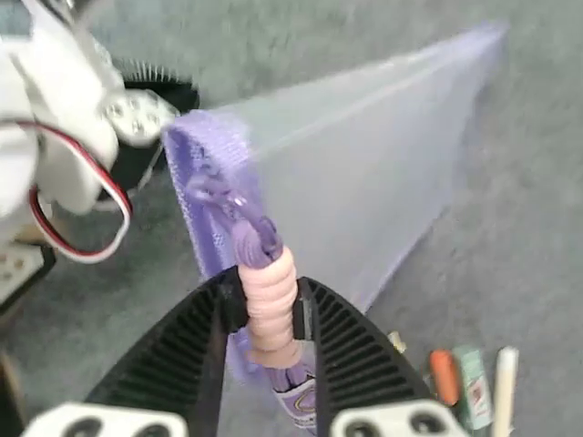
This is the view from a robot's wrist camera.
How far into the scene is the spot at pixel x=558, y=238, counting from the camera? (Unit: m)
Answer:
0.317 meters.
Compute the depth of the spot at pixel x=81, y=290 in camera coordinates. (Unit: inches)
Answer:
10.3 inches.
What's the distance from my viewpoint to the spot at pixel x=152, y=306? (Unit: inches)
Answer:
10.5 inches.
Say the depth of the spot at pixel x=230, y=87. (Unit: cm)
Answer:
27.2 centimeters.
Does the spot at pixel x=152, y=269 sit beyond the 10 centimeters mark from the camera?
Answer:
Yes.
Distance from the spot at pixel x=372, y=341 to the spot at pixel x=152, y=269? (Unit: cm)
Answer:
20.2 centimeters.
